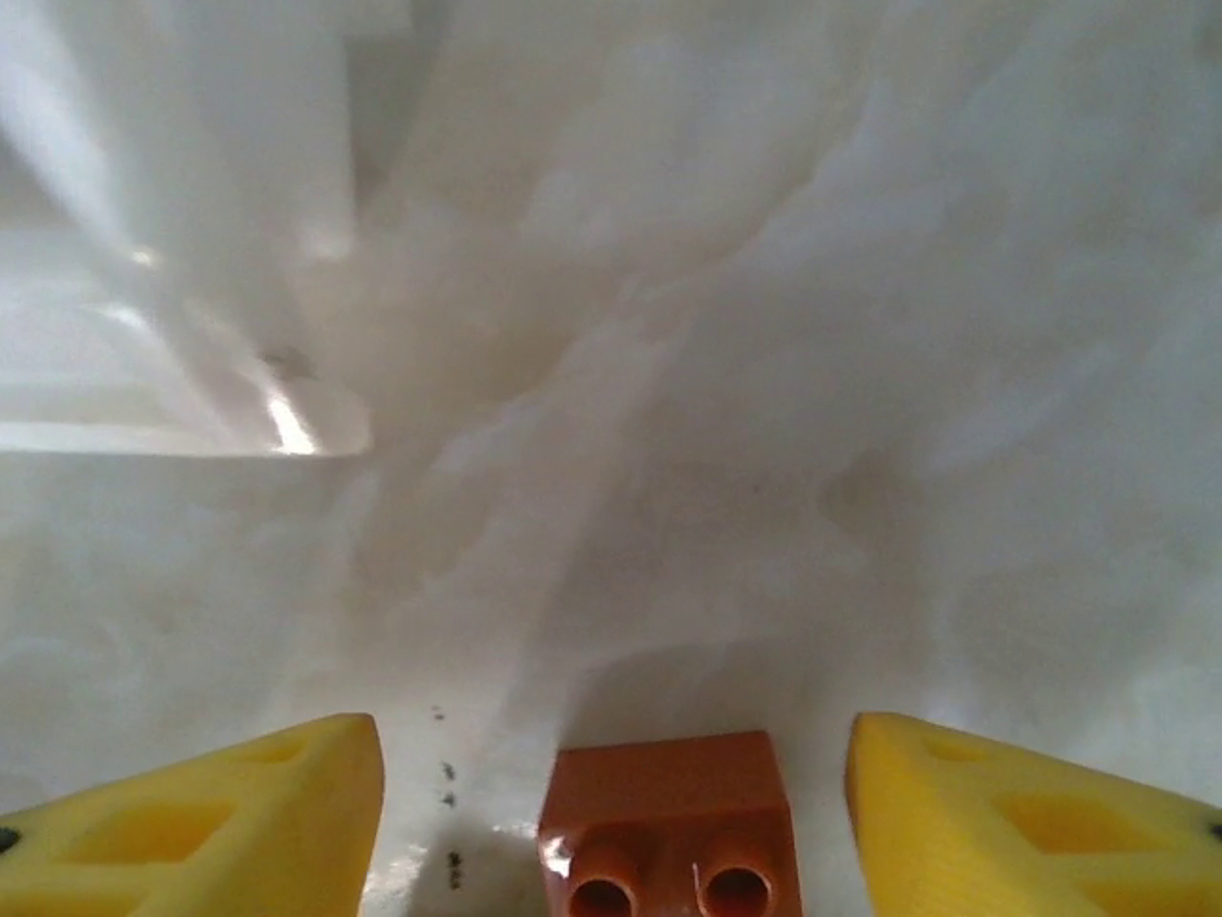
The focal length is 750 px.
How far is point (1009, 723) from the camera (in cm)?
10.6
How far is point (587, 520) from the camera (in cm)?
10.7
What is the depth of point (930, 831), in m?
0.07
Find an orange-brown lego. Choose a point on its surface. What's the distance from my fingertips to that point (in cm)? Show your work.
Where the fingertips would meet: at (616, 750), depth ≈ 9.3 cm
Orange-brown lego: at (659, 830), depth ≈ 9.2 cm
Forward = object depth - fingertip depth = 9.2 - 9.3 = -0.1 cm
Right of the fingertips ≈ 0.5 cm
Down from the fingertips ≈ 0.9 cm
Straight-line distance = √(forward² + right² + down²) = √((-0.1)² + 0.5² + 0.9²) = 1.0 cm
